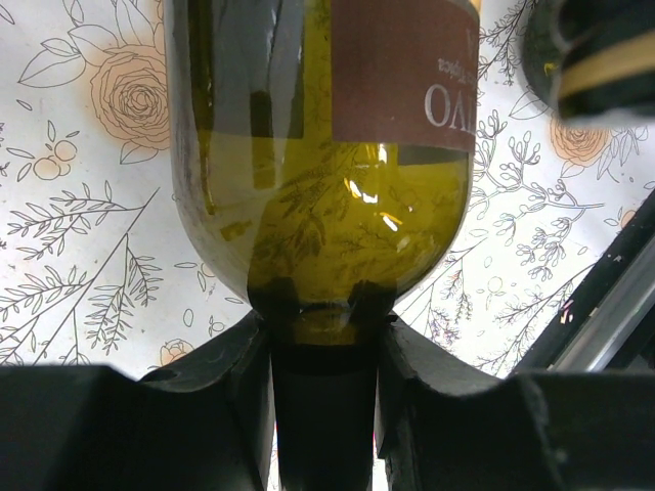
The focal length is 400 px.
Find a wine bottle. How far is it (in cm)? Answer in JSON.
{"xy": [323, 113], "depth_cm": 7.9}
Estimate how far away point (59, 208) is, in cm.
16.5
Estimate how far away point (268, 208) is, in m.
0.085
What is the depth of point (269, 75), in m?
0.079
